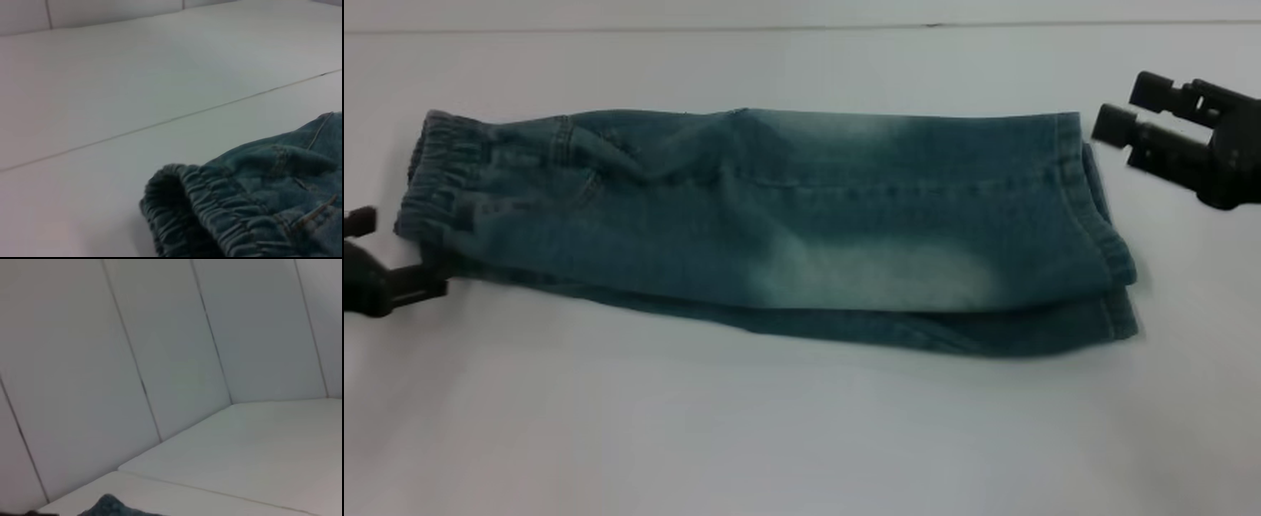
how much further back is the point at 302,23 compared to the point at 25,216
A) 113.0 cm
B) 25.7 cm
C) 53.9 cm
C

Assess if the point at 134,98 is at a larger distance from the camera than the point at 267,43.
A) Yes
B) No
B

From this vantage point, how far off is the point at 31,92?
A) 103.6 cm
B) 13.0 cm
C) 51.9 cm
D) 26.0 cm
C

